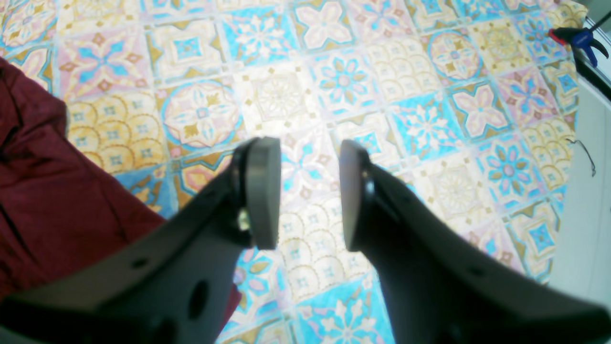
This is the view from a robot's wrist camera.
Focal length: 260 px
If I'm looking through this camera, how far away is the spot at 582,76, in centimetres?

41.7 cm.

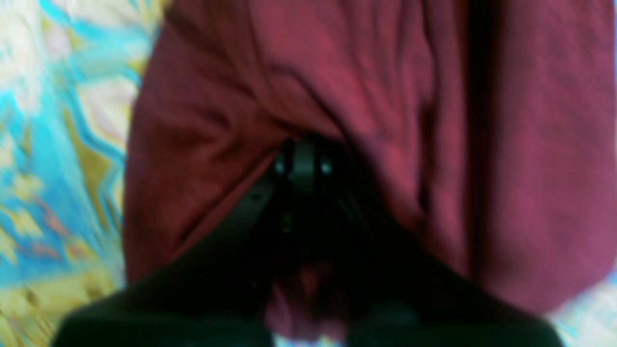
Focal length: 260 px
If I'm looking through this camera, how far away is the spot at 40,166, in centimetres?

10.8 cm.

